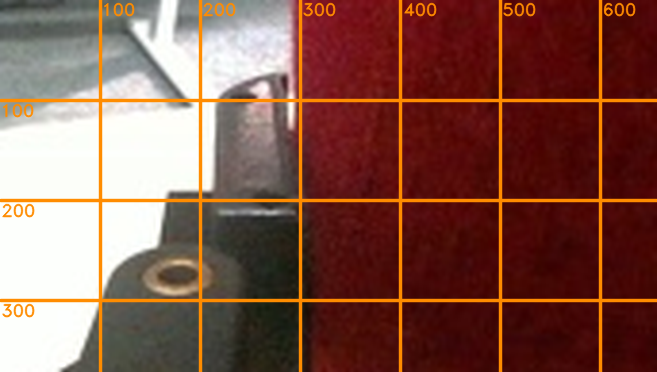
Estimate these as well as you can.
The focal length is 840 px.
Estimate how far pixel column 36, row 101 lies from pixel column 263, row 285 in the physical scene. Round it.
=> roughly 1.66 m
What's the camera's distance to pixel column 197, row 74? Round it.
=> Roughly 1.84 m.
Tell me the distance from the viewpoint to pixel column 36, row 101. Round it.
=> Around 1.63 m.
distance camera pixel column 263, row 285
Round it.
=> 0.09 m, roughly.
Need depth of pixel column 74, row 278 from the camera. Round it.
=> It's roughly 0.42 m from the lens.
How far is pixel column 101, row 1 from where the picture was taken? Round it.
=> That's 2.09 m.
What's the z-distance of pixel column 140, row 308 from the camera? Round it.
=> It's about 0.07 m away.
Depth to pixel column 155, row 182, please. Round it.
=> That's 0.51 m.
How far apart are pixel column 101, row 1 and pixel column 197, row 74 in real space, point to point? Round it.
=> Straight line: 0.45 m.
